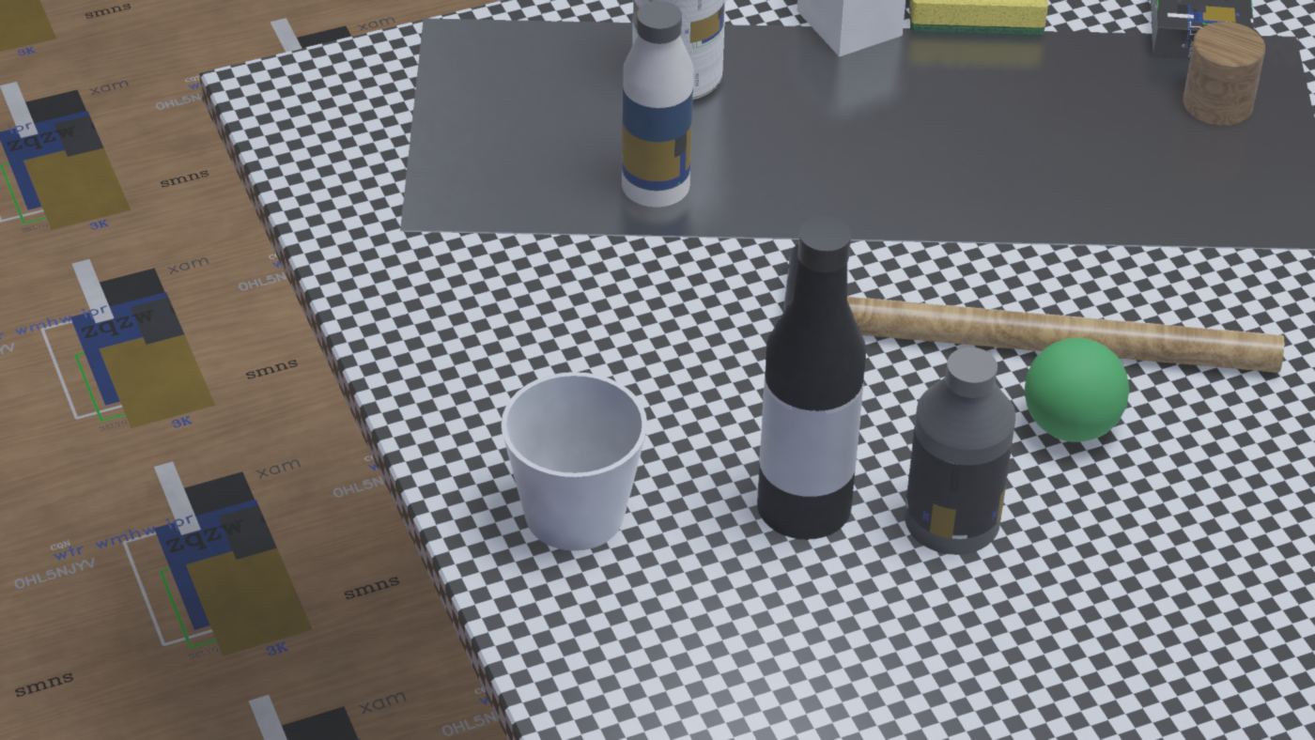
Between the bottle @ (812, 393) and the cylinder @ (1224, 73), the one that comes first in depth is the bottle.
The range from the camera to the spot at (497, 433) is 1.90 metres.
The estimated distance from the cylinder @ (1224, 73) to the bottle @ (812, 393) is 0.52 metres.
